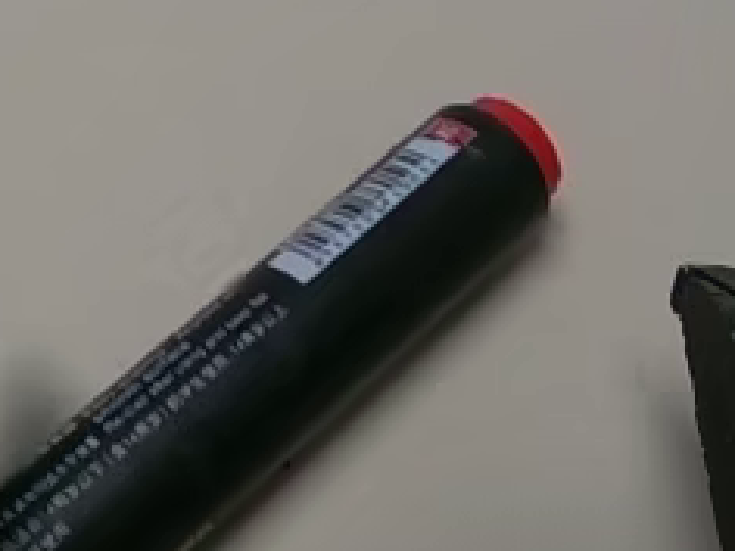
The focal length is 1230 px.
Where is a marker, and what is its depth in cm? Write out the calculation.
Location: (247, 368)
Edges: (118, 382), (241, 510)
Span in the image = sqrt((241 - 118)^2 + (510 - 382)^2) = 178 px
Physical span ≈ 1.9 cm
Distance from the camera = focal length * physical span / span in the image = 1230 * 1.9 / 178 = 13.1 cm
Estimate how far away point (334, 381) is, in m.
0.132
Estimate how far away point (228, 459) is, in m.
0.126
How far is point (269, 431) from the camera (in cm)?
12.8
